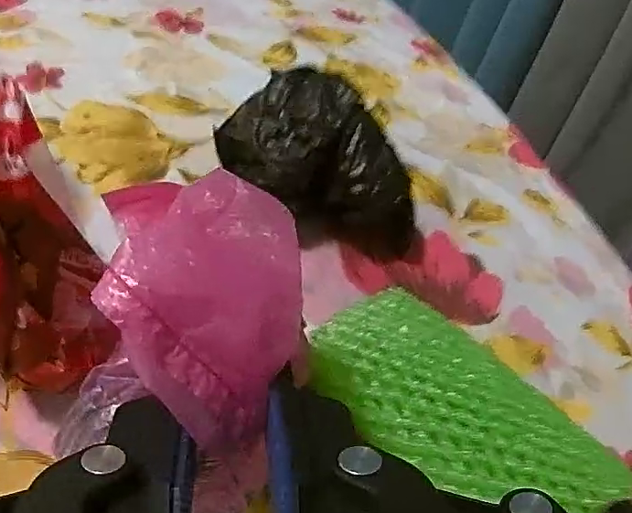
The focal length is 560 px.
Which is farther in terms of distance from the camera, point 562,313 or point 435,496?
point 562,313

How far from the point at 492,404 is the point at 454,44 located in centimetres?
58.8

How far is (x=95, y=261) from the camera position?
14.4cm

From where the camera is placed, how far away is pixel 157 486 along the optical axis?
0.250ft

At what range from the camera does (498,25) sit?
0.559 metres

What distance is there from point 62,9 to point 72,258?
0.275 meters

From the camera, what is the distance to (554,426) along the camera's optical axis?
0.169m

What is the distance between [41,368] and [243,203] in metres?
0.069

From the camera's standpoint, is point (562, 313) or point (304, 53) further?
point (304, 53)

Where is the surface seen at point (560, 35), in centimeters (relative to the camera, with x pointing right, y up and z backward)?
(25.6, 21.7, -49.9)

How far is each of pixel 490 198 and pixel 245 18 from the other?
223 mm

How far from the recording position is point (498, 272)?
0.870 feet

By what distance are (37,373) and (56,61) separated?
219 mm

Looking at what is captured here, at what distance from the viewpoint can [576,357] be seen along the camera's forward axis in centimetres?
24.0

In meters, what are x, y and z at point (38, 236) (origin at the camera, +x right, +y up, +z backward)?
(-0.069, 0.004, -0.127)

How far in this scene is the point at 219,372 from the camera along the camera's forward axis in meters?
0.098

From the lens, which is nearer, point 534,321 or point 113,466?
point 113,466

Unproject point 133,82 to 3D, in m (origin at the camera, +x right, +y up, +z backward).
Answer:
(-0.099, 0.095, -0.284)

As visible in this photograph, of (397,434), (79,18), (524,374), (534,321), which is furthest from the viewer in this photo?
(79,18)

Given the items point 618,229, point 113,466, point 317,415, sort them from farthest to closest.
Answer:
point 618,229
point 317,415
point 113,466

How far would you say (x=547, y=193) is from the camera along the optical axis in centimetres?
33.9

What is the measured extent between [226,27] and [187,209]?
301 millimetres

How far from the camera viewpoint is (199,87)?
0.978 feet
